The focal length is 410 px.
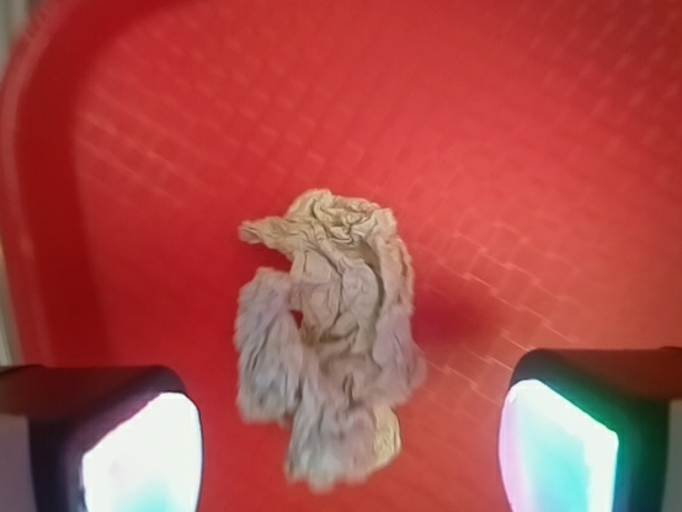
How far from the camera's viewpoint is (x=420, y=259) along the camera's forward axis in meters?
0.12

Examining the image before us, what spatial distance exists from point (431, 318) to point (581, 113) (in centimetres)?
7.5

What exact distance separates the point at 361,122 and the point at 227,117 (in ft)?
0.13

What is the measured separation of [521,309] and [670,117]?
0.246 feet

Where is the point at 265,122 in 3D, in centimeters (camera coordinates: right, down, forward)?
(-2.3, -4.0, 12.0)

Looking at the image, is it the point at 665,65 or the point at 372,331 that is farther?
the point at 665,65

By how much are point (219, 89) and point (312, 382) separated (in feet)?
0.29

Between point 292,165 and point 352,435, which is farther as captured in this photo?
point 292,165

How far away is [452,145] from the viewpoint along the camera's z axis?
11.8cm

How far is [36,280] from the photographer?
4.33 inches

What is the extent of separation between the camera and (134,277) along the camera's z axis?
0.396 ft

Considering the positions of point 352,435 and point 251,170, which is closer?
point 352,435

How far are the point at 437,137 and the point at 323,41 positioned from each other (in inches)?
1.78

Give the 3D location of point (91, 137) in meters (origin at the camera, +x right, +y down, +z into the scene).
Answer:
(-0.079, -0.037, 0.122)

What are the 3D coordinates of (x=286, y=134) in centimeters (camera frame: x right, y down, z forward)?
(-1.6, -3.6, 11.9)

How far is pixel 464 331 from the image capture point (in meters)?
0.12

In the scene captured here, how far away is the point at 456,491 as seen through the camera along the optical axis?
117 mm

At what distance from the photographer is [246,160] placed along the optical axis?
0.393 ft

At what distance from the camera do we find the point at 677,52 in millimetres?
116

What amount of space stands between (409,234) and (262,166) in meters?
0.05

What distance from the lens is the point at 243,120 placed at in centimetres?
12.0
